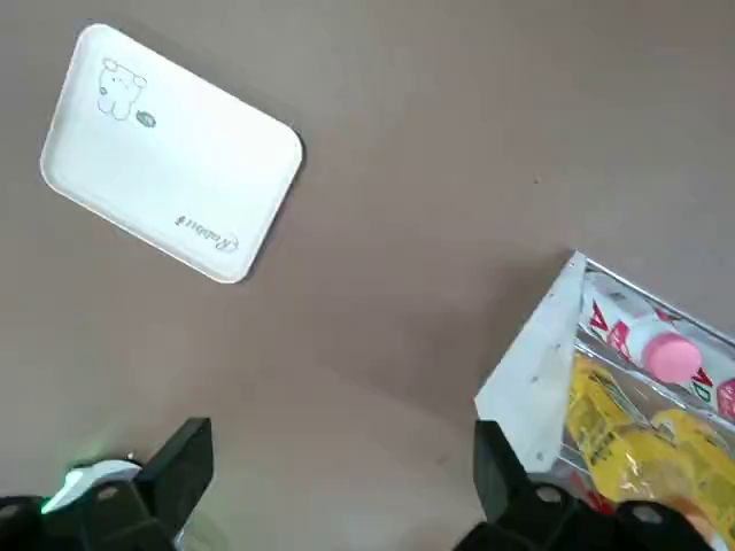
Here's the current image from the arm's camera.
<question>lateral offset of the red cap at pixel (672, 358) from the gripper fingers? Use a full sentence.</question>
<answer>The off-center distance of the red cap at pixel (672, 358) from the gripper centerline is 25.4 centimeters right.</answer>
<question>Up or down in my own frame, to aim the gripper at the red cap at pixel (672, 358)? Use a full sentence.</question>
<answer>In the gripper frame, pointing straight at the red cap at pixel (672, 358) requires the gripper to move down.</answer>
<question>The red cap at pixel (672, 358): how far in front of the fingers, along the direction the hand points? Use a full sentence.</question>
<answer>Only counting the approach direction, the red cap at pixel (672, 358) is forward of the fingertip plane by 20.9 centimeters.</answer>
